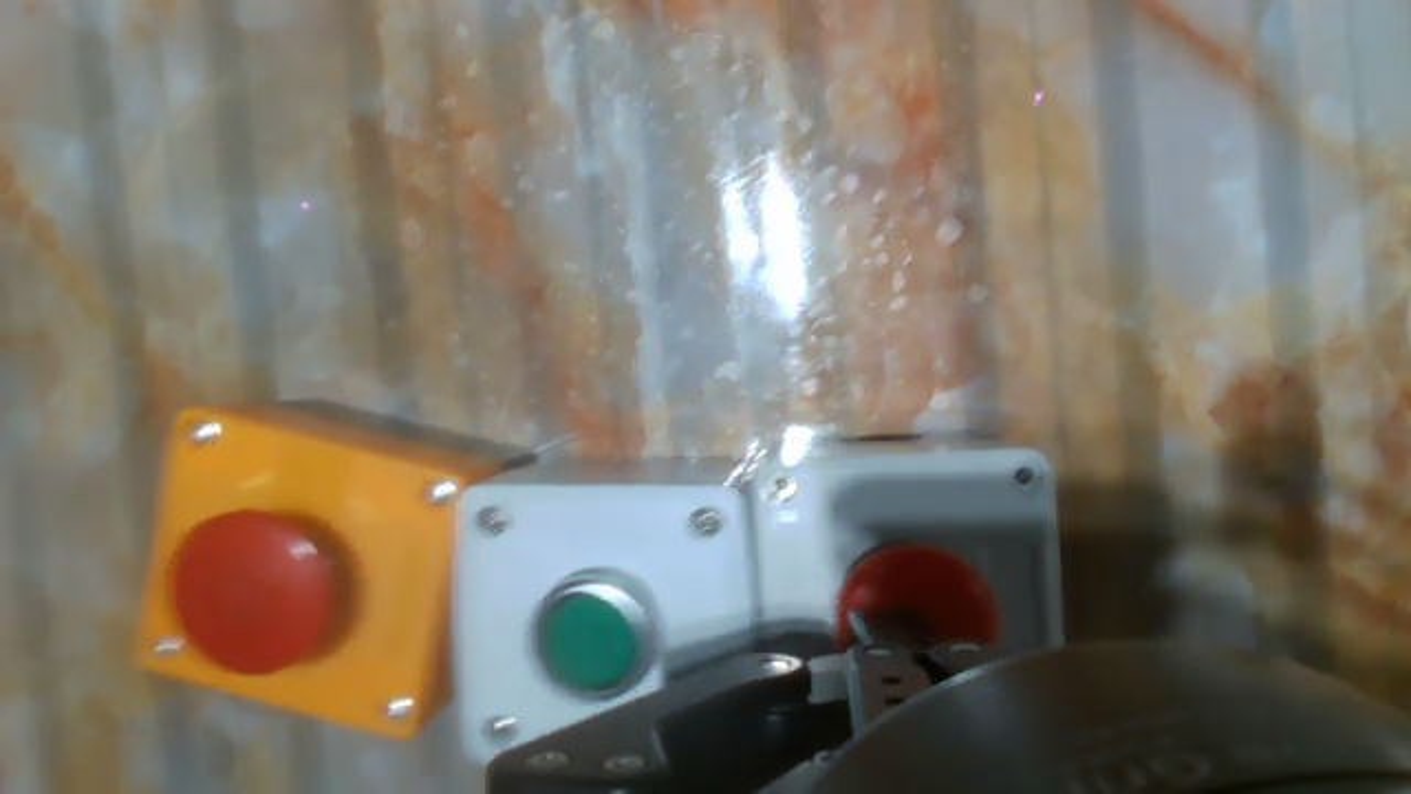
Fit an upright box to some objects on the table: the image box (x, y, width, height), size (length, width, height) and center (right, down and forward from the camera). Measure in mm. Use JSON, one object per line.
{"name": "yellow emergency stop box", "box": [137, 404, 377, 335], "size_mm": [82, 74, 88], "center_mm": [-102, 44, 281]}

